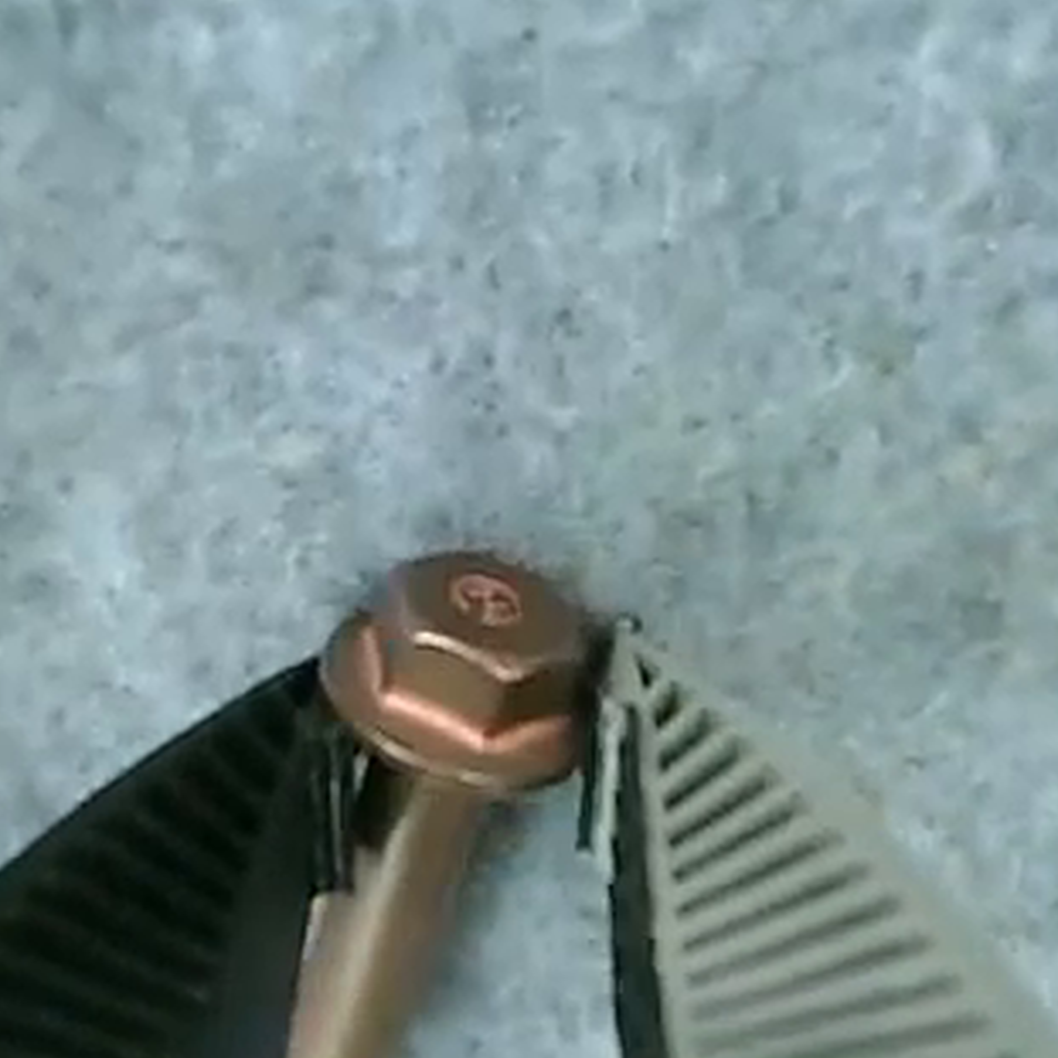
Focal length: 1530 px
The copper hex-head bolt seen at x=457, y=671 is approximately 1.8 cm in width.
Looking through the camera, the copper hex-head bolt seen at x=457, y=671 is about 11.0 cm away.
